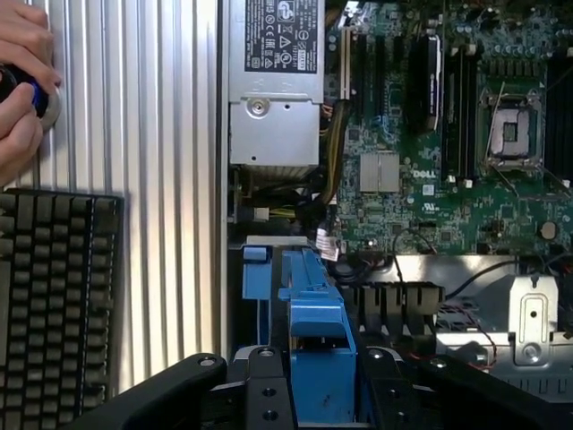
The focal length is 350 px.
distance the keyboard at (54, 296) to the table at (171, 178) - 179 millimetres
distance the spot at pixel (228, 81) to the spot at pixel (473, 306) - 376 millimetres
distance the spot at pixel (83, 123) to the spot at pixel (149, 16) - 145 millimetres
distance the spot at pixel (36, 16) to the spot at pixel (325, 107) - 329 millimetres
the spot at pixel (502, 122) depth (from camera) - 404 millimetres
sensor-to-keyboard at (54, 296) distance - 377 millimetres
